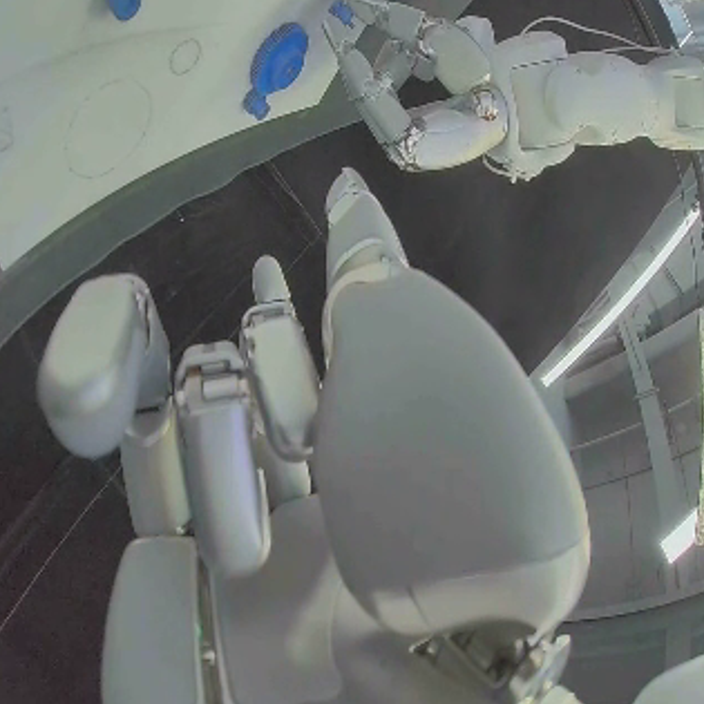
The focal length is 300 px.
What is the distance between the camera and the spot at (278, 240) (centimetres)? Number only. 91.1
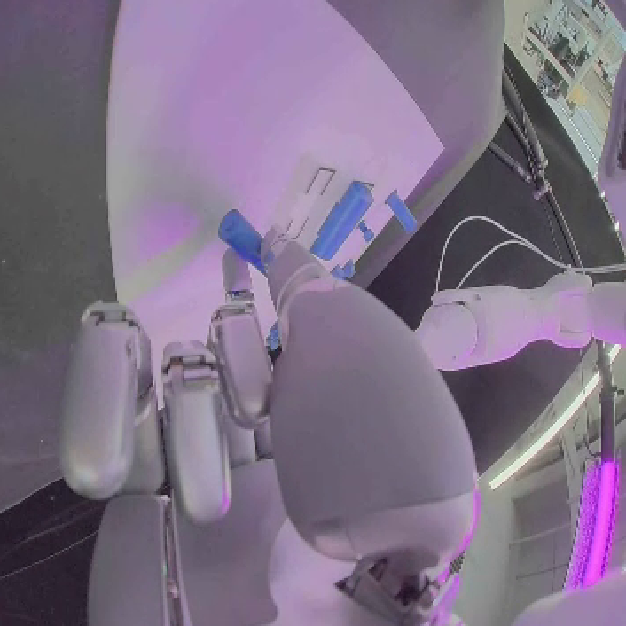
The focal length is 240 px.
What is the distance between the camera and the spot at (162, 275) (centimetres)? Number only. 12.6
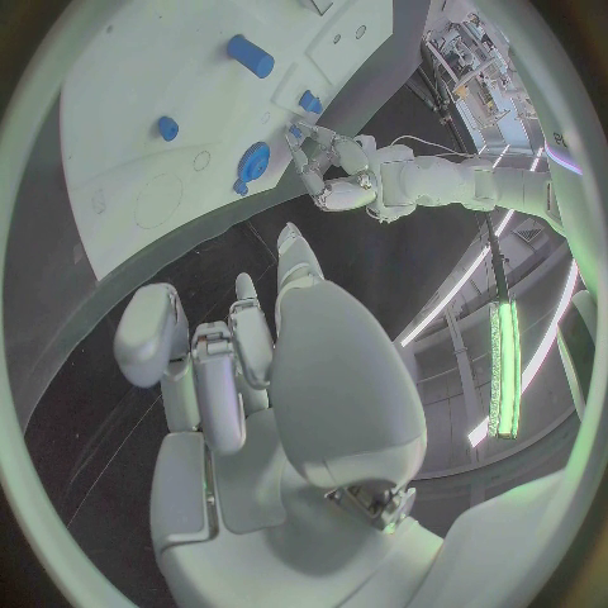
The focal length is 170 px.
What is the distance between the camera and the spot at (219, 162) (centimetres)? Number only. 18.5
